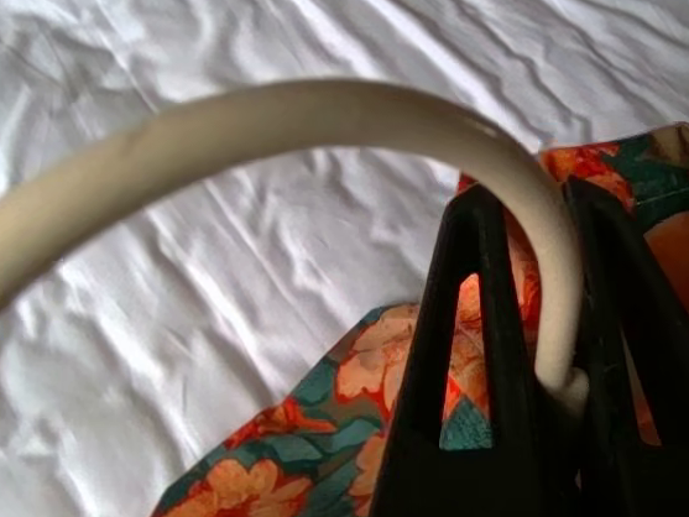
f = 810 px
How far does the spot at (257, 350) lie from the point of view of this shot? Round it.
0.54 m
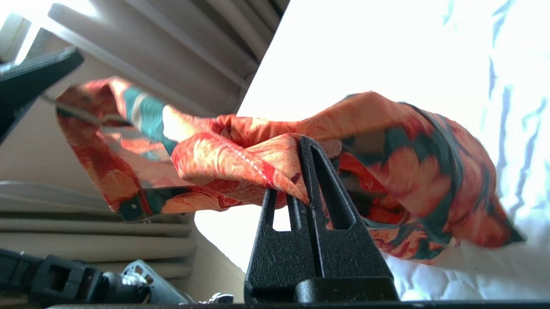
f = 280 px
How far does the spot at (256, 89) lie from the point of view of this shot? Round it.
1.02 m
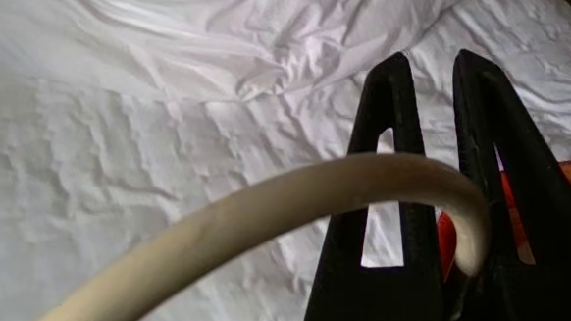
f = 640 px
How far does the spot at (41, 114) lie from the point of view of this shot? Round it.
1.14 m
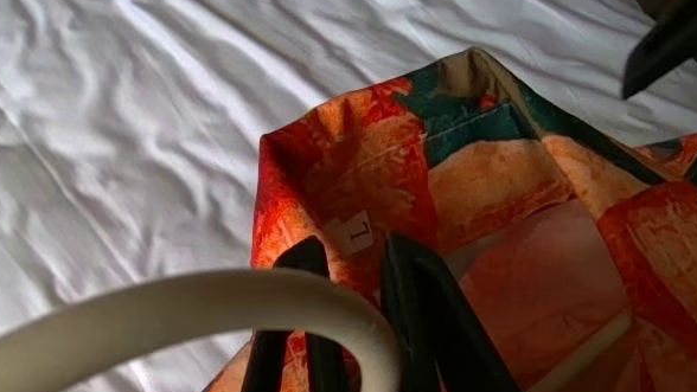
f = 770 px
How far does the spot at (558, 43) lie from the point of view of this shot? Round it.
0.75 m
